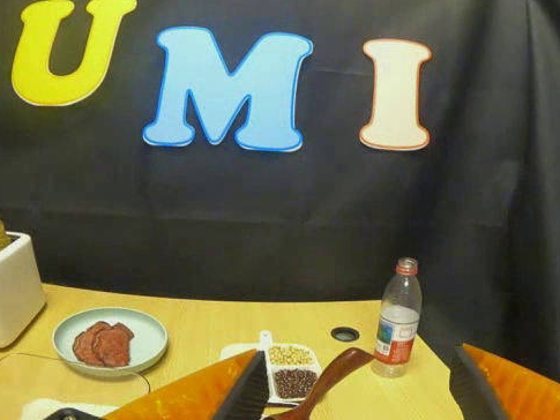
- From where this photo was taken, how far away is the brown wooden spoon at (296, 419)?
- The brown wooden spoon at (296, 419) sits about 318 mm away.
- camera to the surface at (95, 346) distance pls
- 515 mm.
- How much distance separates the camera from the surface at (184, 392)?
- I'd estimate 111 mm.
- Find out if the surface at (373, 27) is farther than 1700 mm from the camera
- No
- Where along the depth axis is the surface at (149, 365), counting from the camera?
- About 501 mm.
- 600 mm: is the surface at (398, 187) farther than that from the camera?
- Yes
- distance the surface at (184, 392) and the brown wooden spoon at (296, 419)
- Around 270 mm.
